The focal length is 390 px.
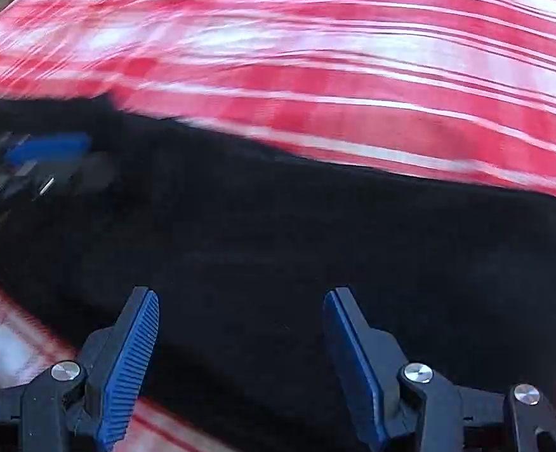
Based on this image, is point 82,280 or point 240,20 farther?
point 240,20

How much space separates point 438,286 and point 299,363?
0.215ft

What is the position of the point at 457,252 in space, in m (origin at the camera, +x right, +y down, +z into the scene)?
(0.079, 0.013, 0.159)

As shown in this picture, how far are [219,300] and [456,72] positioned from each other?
0.761ft

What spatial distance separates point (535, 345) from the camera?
12.8cm

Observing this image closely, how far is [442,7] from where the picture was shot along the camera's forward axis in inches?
12.27

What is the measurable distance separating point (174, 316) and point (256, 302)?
4.0cm

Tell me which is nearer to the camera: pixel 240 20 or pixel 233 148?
pixel 233 148

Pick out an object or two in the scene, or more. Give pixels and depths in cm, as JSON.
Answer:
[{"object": "bed", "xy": [393, 22], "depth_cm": 30.5}]

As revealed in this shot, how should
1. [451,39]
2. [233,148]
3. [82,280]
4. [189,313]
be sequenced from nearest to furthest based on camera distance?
[189,313] < [82,280] < [233,148] < [451,39]

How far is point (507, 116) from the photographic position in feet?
0.72

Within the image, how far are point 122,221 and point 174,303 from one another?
0.07 m

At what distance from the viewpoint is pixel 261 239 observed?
7.39 inches

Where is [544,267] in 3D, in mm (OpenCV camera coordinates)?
(118, 21, 142)

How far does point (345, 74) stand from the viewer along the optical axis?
269 mm

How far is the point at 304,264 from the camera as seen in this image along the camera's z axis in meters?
0.17

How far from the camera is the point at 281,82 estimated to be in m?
0.28

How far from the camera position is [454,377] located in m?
0.13
